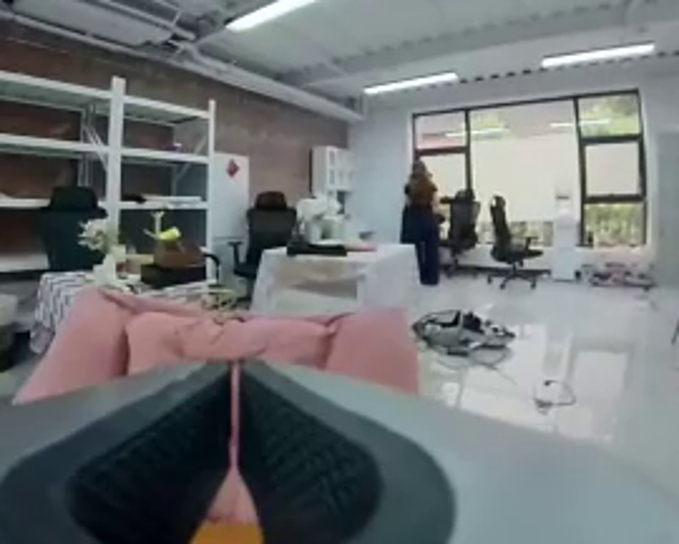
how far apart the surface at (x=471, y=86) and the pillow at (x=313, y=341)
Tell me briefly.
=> About 5.63 metres apart.
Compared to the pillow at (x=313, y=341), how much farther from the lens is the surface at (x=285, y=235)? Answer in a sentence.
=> The surface at (x=285, y=235) is farther by 2.96 metres.
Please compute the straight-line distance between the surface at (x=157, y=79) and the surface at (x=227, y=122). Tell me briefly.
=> Looks like 1.07 metres.
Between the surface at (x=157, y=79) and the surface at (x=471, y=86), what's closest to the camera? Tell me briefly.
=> Going with the surface at (x=157, y=79).
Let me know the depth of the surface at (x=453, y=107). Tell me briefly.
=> Close to 5.35 metres.
